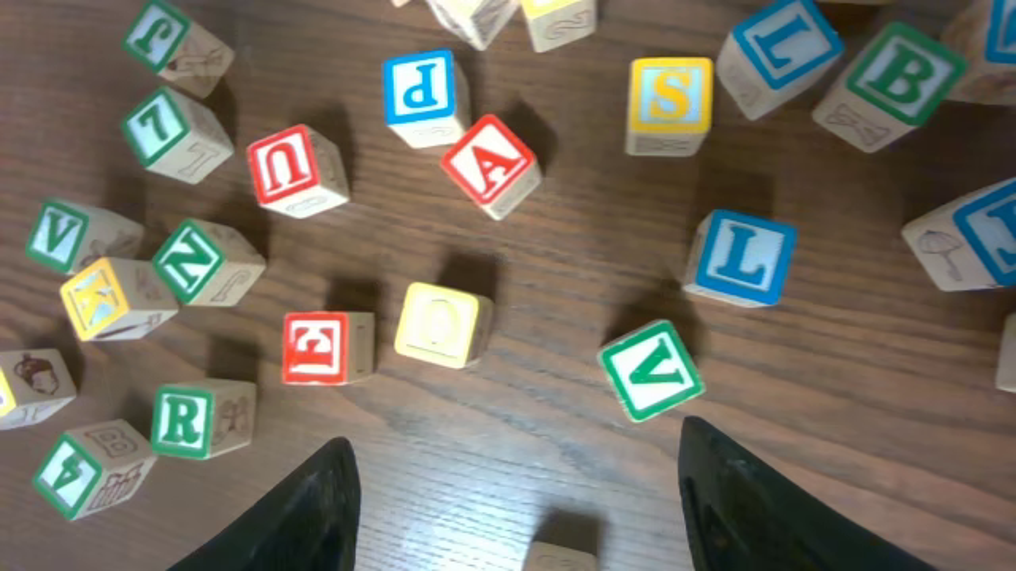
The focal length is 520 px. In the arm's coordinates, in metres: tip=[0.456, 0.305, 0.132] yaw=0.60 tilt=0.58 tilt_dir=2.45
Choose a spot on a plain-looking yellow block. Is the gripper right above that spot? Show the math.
Plain-looking yellow block: pixel (446, 314)
Spot straight below the gripper: (559, 401)
Error right in the image ~ -0.042 m
Error up in the image ~ 0.036 m
Image right, in the arm's axes = (cos(yaw), sin(yaw)) = (cos(0.60), sin(0.60)) = (0.825, 0.565)
Image up, in the arm's axes = (-sin(yaw), cos(yaw)) = (-0.565, 0.825)
Move = error right * image right + error up * image up = -0.042 * (0.825, 0.565) + 0.036 * (-0.565, 0.825) = (-0.055, 0.006) m
Target = tip + move = (0.456, 0.305) + (-0.055, 0.006) = (0.401, 0.311) m
Distance to move = sqrt((-0.055)**2 + 0.006**2) = 0.055 m
Lined up (within 0.02 m)? 0.055 >= 0.02, so no
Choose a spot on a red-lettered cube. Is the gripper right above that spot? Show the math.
Red-lettered cube: pixel (329, 335)
Spot straight below the gripper: (559, 401)
Error right in the image ~ -0.094 m
Error up in the image ~ 0.028 m
Image right, in the arm's axes = (cos(yaw), sin(yaw)) = (cos(0.60), sin(0.60)) = (0.825, 0.565)
Image up, in the arm's axes = (-sin(yaw), cos(yaw)) = (-0.565, 0.825)
Move = error right * image right + error up * image up = -0.094 * (0.825, 0.565) + 0.028 * (-0.565, 0.825) = (-0.093, -0.030) m
Target = tip + move = (0.456, 0.305) + (-0.093, -0.030) = (0.363, 0.275) m
Distance to move = sqrt((-0.093)**2 + (-0.030)**2) = 0.098 m
Lined up (within 0.02 m)? 0.098 >= 0.02, so no
